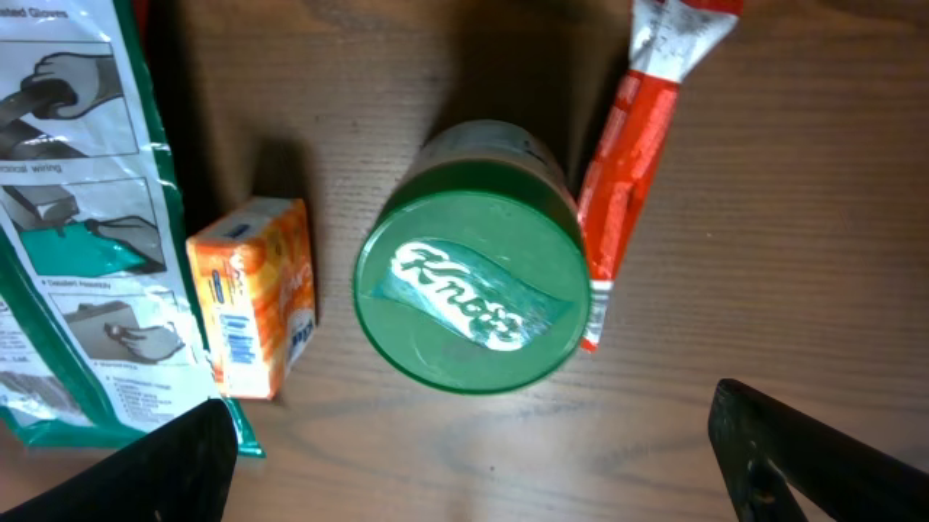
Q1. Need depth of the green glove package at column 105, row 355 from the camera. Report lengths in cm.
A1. 21.1 centimeters

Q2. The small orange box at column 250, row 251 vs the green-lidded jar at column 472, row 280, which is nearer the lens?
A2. The green-lidded jar

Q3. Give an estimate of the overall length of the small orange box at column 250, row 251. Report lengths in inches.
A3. 3.2 inches

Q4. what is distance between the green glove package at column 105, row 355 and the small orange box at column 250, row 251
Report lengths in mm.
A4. 104 millimeters

